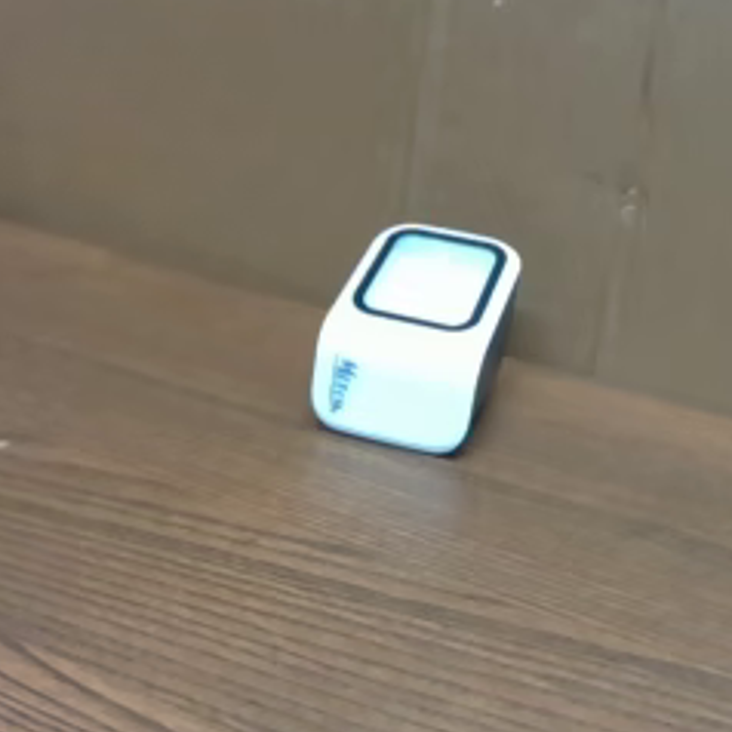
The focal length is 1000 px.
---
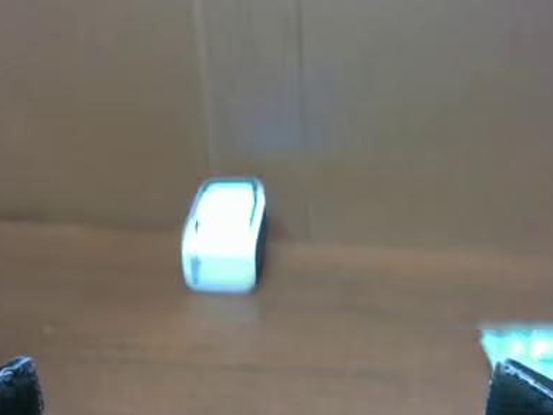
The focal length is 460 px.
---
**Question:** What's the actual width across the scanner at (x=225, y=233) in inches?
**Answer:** 4 in

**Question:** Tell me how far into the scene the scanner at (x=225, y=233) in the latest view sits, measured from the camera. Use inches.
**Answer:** 21 in

